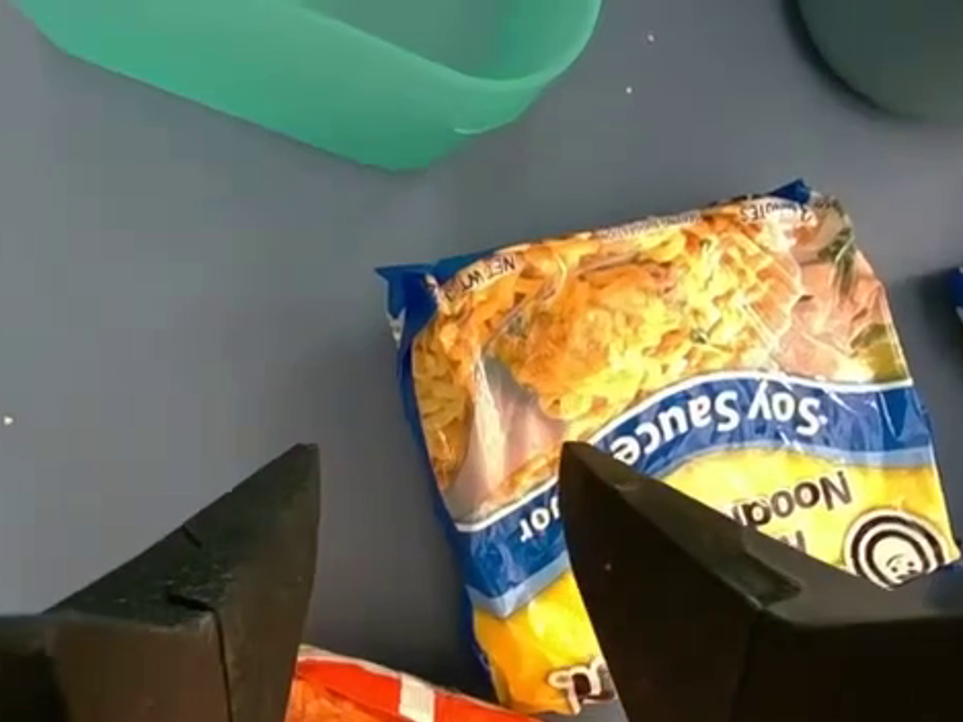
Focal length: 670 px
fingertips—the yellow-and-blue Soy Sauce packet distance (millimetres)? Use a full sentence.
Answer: From the fingertips, the distance to the yellow-and-blue Soy Sauce packet comes to 66 millimetres.
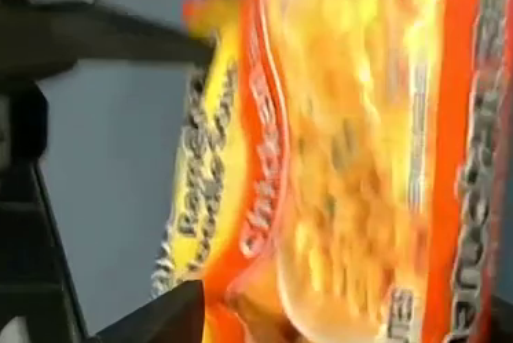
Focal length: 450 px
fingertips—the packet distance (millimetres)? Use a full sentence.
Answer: From the fingertips, the distance to the packet comes to 29 millimetres.
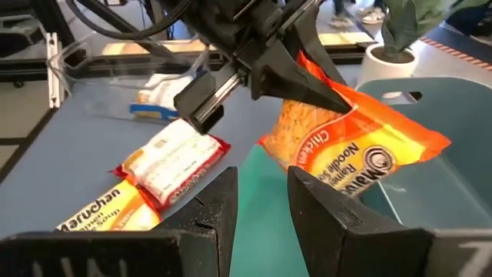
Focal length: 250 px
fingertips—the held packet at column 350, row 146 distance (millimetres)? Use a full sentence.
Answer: From the fingertips, the distance to the held packet at column 350, row 146 comes to 114 millimetres.
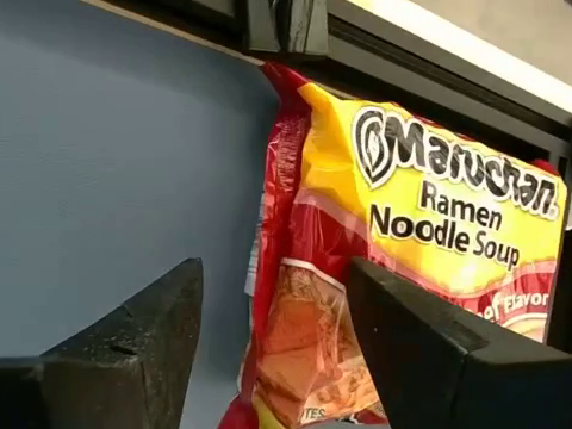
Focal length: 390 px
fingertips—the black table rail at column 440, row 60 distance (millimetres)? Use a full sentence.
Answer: From the fingertips, the distance to the black table rail at column 440, row 60 comes to 110 millimetres.
